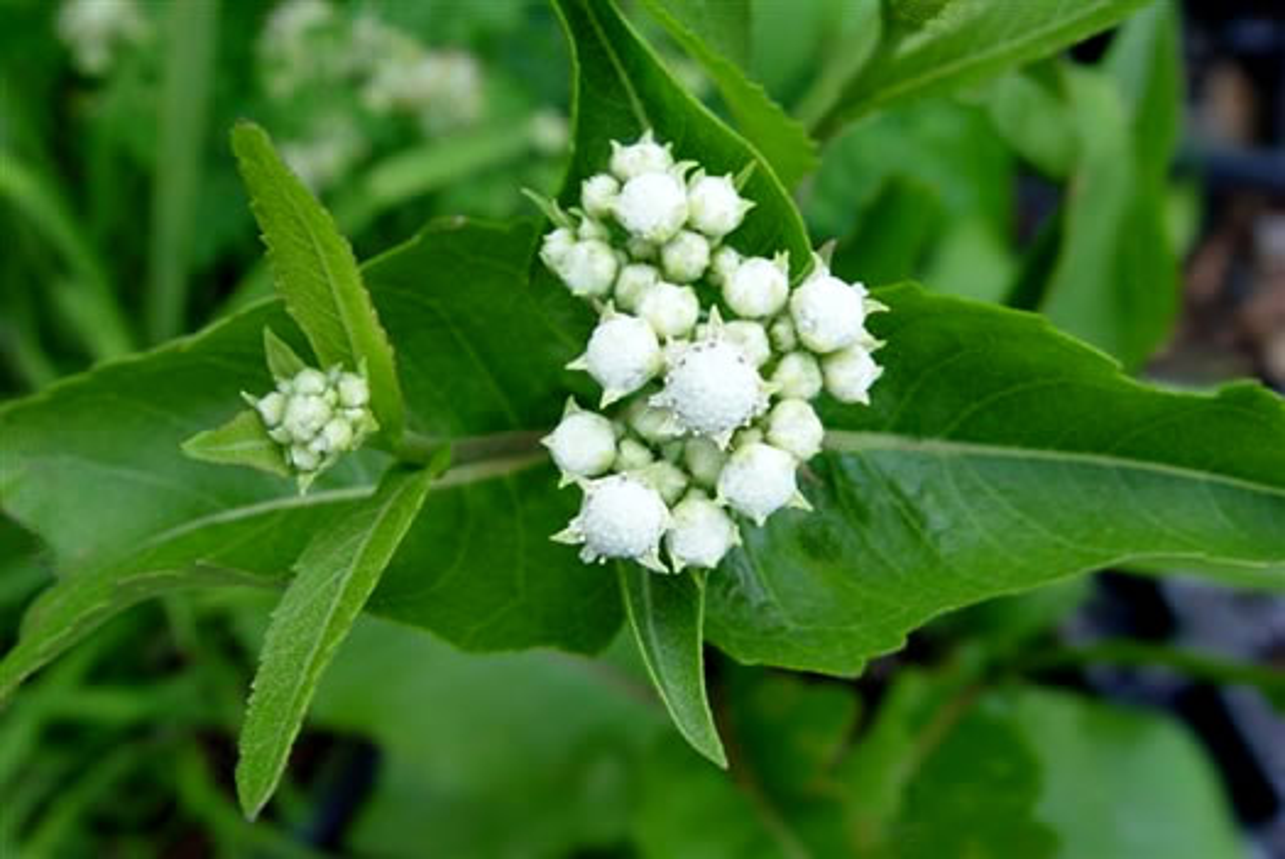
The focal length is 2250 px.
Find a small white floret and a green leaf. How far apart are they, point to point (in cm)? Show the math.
Small white floret: pixel (620, 522), depth ≈ 15.6 cm
Green leaf: pixel (319, 625), depth ≈ 15.2 cm
Gap across the image ≈ 2.1 cm
Depth gap = 15.6 - 15.2 = 0.4 cm
Straight-line distance = sqrt(gap across the image^2 + depth gap^2) = sqrt(2.1^2 + 0.4^2) = 2.1 cm
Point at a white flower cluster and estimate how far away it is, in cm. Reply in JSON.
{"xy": [693, 363], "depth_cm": 15.6}
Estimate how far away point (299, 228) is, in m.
0.16
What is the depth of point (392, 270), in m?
0.18
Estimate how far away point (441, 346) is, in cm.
18.9
